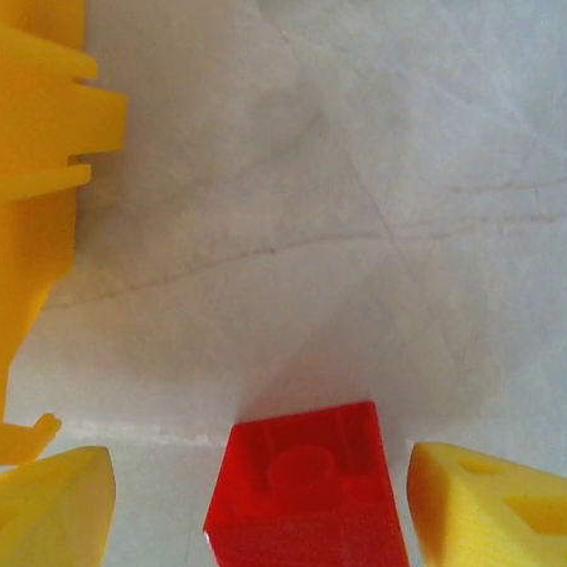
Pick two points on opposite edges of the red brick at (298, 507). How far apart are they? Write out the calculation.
Physical size ≈ 3.3 cm
Endpoints: (204, 524), (392, 491)
Size in pixels = √((392 - 204)² + (524 - 491)²) = 191 px
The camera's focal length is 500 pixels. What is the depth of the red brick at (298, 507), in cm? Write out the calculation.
Distance = focal length · physical size / size in pixels = 500 · 3.3 / 191 = 8.6 cm
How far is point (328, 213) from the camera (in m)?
0.10
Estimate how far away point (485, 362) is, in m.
0.10
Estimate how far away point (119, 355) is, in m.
0.11
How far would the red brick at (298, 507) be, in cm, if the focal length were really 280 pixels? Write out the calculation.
Distance = focal length · physical size / size in pixels = 280 · 3.3 / 191 = 4.8 cm
